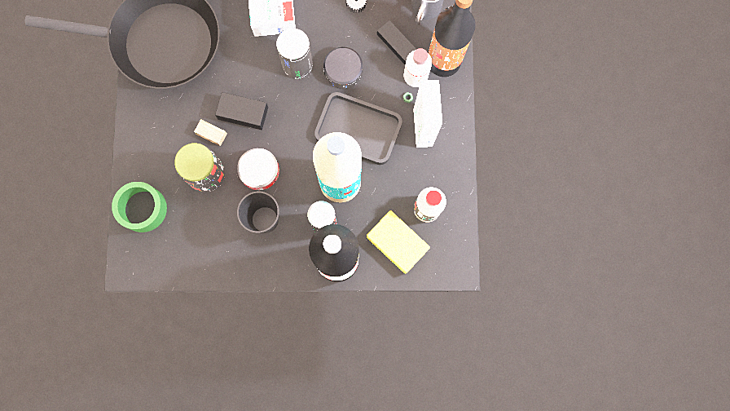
Q: Which object, the surface at (x=483, y=21) or the can located at (x=343, y=68), has more distance to the camera?
A: the surface at (x=483, y=21)
Q: Give me the depth of the surface at (x=211, y=22). I need it in m.
A: 1.49 metres
Q: What's the length of the vector from the can located at (x=343, y=68) to the pan located at (x=154, y=39), in m?
A: 0.43 metres
Q: Tell me the distance from the camera to the surface at (x=220, y=77). I need it in m.
A: 1.49 metres
Q: Depth-wise, the box located at (x=428, y=113) or the pan located at (x=154, y=39): which comes first?
A: the box
Q: What is the distance between the camera and the block located at (x=210, y=132), in m?
A: 1.45 metres
Q: For this image, determine the depth of the surface at (x=340, y=49). I need it in m.
A: 1.47 metres
